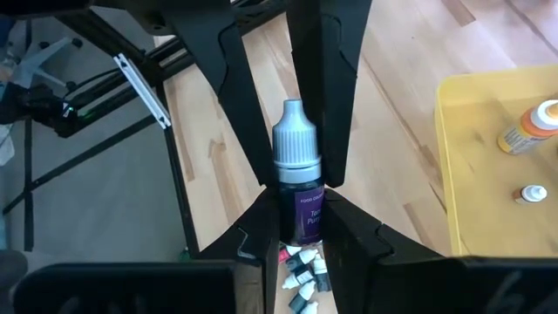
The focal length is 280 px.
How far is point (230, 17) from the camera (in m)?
0.07
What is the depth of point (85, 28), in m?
0.44
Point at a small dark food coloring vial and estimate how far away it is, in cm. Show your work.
Location: (295, 144)
Endpoints: (292, 99), (305, 244)
Apparent span = sqrt((305 - 292)**2 + (244 - 99)**2) = 146 px
Actual span ~ 4.7 cm
Distance = focal length * actual span / apparent span = 280 * 4.7 / 146 = 9.0 cm
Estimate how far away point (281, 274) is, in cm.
40.8
